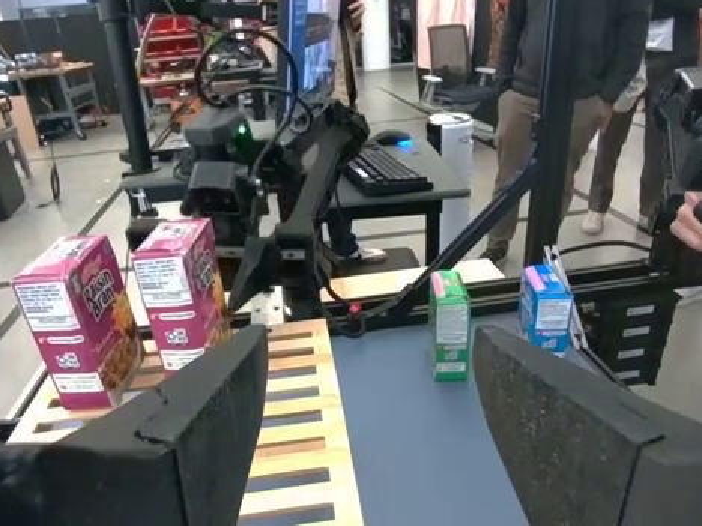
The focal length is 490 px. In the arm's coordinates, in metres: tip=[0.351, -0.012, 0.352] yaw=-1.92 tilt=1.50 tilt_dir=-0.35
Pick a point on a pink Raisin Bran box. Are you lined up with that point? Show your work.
Pink Raisin Bran box: at (71, 292)
Going straight down, the gripper lands: below the image
Gap right in the image ≈ -0.195 m
Gap up in the image ≈ 0.205 m
Image right, in the arm's axes = (cos(yaw), sin(yaw)) = (cos(-1.92), sin(-1.92)) = (-0.342, -0.940)
Image up, in the arm's axes = (-sin(yaw), cos(yaw)) = (0.940, -0.342)
Move = gap right × image right + gap up × image up = -0.195 × (-0.342, -0.940) + 0.205 × (0.940, -0.342) = (0.259, 0.113) m
New position = tip + move = (0.351, -0.012) + (0.259, 0.113) = (0.610, 0.101) m
Length of the move = √(0.259² + 0.113²) = 0.283 m
Lined up (within 0.02 m)? 0.283 ≥ 0.02, so no
